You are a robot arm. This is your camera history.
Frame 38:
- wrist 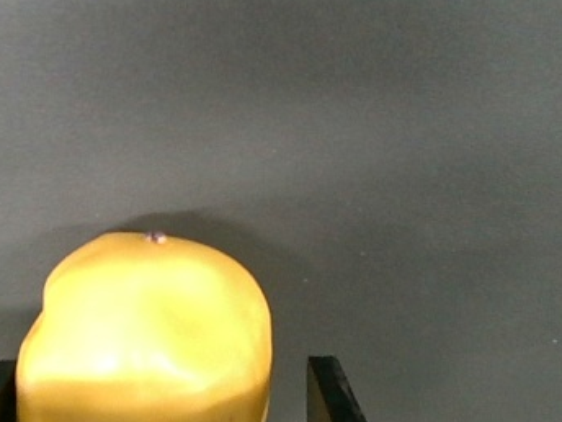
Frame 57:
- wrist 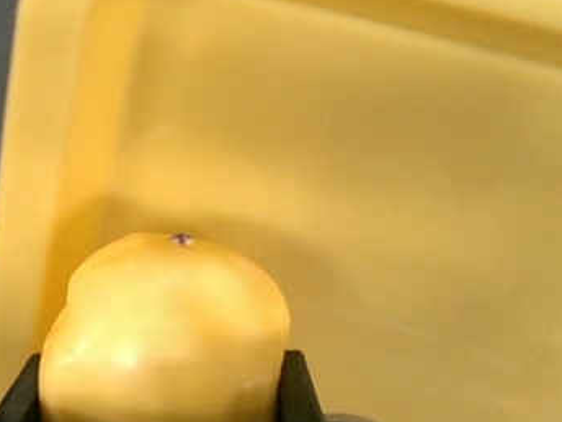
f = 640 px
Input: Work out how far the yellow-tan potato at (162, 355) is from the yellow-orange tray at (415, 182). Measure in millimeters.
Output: 90 millimetres
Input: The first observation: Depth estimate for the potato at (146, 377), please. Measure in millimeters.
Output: 126 millimetres
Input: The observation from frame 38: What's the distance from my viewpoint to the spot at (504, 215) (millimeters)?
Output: 175 millimetres
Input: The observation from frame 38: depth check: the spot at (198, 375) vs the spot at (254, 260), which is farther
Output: the spot at (254, 260)
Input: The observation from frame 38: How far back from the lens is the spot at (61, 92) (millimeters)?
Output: 144 millimetres
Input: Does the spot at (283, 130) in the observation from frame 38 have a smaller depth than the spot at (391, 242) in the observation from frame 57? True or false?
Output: true
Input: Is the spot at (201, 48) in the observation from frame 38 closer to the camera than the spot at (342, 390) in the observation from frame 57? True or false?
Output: true
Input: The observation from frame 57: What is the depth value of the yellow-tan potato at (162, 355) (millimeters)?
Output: 131 millimetres
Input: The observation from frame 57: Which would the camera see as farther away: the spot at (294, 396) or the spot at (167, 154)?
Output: the spot at (167, 154)
